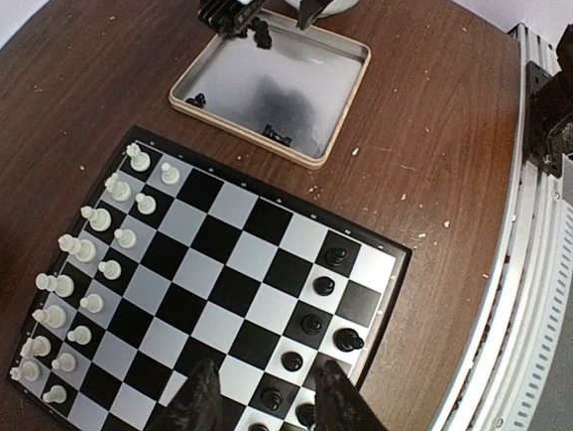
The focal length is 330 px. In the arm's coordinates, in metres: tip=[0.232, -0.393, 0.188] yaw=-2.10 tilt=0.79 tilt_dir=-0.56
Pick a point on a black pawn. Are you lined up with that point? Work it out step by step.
Black pawn: at (322, 284)
Going straight down, the gripper lands at: (260, 346)
Error right in the image ~ 0.048 m
Error up in the image ~ 0.048 m
Image right, in the arm's axes = (cos(yaw), sin(yaw)) = (cos(-2.10), sin(-2.10)) = (-0.505, -0.863)
Image up, in the arm's axes = (-sin(yaw), cos(yaw)) = (0.863, -0.505)
Move = error right * image right + error up * image up = 0.048 * (-0.505, -0.863) + 0.048 * (0.863, -0.505) = (0.017, -0.066) m
Target = tip + move = (0.232, -0.393) + (0.017, -0.066) = (0.249, -0.459) m
Length of the move = sqrt(0.017**2 + (-0.066)**2) = 0.068 m
Lined up (within 0.02 m)? 0.068 >= 0.02, so no
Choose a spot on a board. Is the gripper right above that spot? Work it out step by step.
Board: at (221, 267)
Going straight down, the gripper lands at: (260, 346)
Error right in the image ~ -0.031 m
Error up in the image ~ 0.062 m
Image right, in the arm's axes = (cos(yaw), sin(yaw)) = (cos(-2.10), sin(-2.10)) = (-0.505, -0.863)
Image up, in the arm's axes = (-sin(yaw), cos(yaw)) = (0.863, -0.505)
Move = error right * image right + error up * image up = -0.031 * (-0.505, -0.863) + 0.062 * (0.863, -0.505) = (0.069, -0.005) m
Target = tip + move = (0.232, -0.393) + (0.069, -0.005) = (0.301, -0.398) m
Length of the move = sqrt(0.069**2 + (-0.005)**2) = 0.069 m
Lined up (within 0.02 m)? 0.069 >= 0.02, so no
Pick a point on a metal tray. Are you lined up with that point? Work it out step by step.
Metal tray: at (296, 87)
Going straight down, the gripper lands at: (260, 346)
Error right in the image ~ 0.036 m
Error up in the image ~ 0.250 m
Image right, in the arm's axes = (cos(yaw), sin(yaw)) = (cos(-2.10), sin(-2.10)) = (-0.505, -0.863)
Image up, in the arm's axes = (-sin(yaw), cos(yaw)) = (0.863, -0.505)
Move = error right * image right + error up * image up = 0.036 * (-0.505, -0.863) + 0.250 * (0.863, -0.505) = (0.198, -0.157) m
Target = tip + move = (0.232, -0.393) + (0.198, -0.157) = (0.430, -0.550) m
Length of the move = sqrt(0.198**2 + (-0.157)**2) = 0.253 m
Lined up (within 0.02 m)? 0.253 >= 0.02, so no
